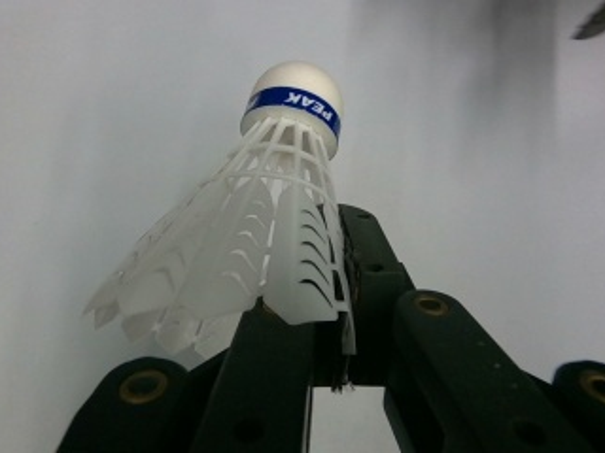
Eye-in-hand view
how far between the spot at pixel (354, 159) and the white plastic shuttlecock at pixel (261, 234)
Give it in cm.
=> 15.1 cm
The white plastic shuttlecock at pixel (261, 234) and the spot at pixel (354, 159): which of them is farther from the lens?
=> The spot at pixel (354, 159)
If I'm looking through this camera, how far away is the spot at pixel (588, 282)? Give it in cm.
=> 22.9 cm
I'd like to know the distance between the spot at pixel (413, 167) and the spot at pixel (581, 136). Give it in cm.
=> 10.6 cm
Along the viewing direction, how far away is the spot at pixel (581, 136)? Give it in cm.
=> 24.6 cm
